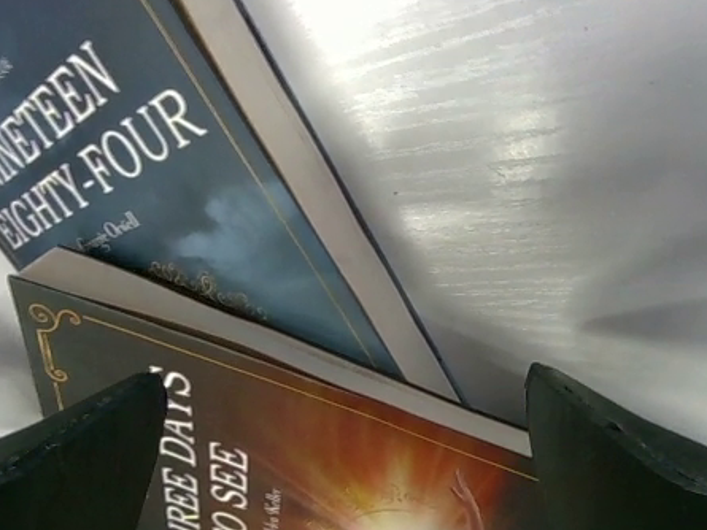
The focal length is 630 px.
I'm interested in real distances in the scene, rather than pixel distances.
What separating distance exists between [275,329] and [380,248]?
0.039 m

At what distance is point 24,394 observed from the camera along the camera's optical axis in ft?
1.099

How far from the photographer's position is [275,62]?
0.151 m

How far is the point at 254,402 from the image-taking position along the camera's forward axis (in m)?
0.182

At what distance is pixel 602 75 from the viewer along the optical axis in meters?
0.119

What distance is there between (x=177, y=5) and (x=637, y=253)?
11.3 centimetres

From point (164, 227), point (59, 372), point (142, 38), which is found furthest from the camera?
point (59, 372)

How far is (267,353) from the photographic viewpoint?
173 millimetres

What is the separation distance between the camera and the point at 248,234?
0.163 metres

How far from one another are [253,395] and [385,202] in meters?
0.069

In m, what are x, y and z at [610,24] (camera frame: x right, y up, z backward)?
(0.047, 0.043, -0.114)

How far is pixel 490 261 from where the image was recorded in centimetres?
15.2

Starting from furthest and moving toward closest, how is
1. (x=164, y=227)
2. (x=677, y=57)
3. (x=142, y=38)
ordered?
(x=164, y=227), (x=142, y=38), (x=677, y=57)

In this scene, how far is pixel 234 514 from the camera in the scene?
221 millimetres

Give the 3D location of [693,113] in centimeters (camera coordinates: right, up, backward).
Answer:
(6.3, 2.8, -11.5)

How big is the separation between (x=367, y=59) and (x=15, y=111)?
0.357 ft

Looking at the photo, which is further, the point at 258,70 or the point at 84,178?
the point at 84,178

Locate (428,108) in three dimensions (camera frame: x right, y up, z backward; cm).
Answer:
(1.6, 3.4, -13.9)

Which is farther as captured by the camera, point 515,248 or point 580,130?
point 515,248

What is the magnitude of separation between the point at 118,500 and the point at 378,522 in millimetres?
97

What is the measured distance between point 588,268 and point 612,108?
37 millimetres

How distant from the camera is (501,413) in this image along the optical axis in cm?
17.8

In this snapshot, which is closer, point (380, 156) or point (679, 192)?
point (679, 192)
